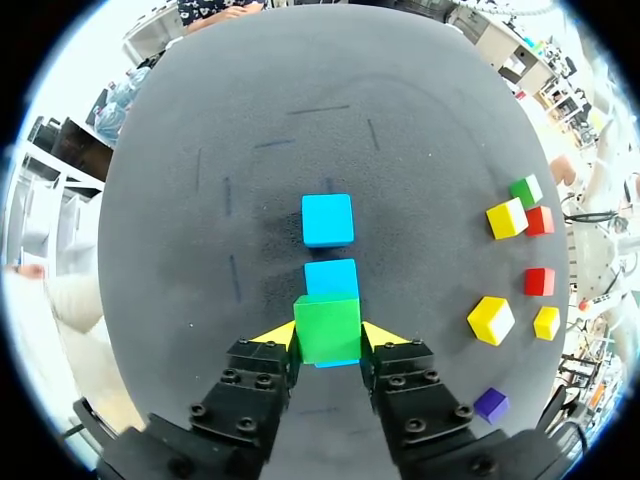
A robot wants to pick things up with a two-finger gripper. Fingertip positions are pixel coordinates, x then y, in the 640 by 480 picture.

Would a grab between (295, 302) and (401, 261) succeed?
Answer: No

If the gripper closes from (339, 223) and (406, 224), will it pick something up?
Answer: No

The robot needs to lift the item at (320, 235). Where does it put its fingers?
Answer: [[289, 229], [363, 223]]

